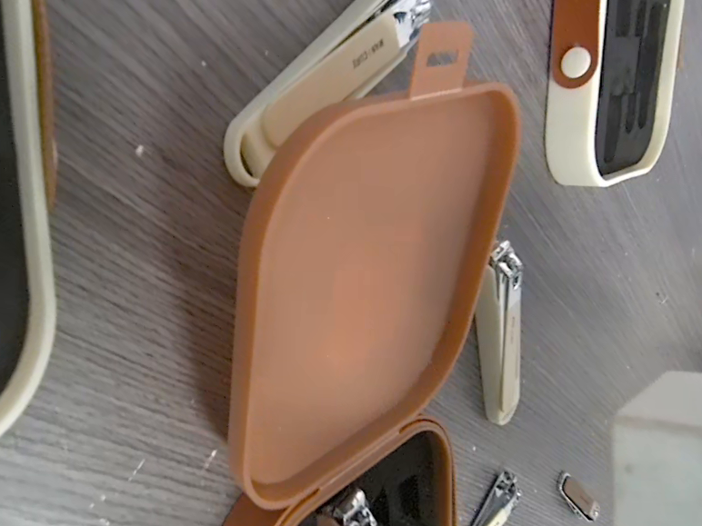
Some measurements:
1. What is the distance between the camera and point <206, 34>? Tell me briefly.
Somewhere near 15.5 cm.
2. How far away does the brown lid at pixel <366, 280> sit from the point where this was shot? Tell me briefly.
17.0 cm, roughly.
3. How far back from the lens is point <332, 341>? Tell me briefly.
About 16.8 cm from the camera.
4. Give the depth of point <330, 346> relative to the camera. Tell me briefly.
The camera is 16.8 cm from point <330, 346>.
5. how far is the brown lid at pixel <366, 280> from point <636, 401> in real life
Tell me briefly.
Best guess: 6.9 cm.
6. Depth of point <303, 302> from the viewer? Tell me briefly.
The camera is 15.2 cm from point <303, 302>.
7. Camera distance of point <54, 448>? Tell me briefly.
13.0 cm or so.
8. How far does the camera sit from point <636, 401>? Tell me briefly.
12.6 cm.
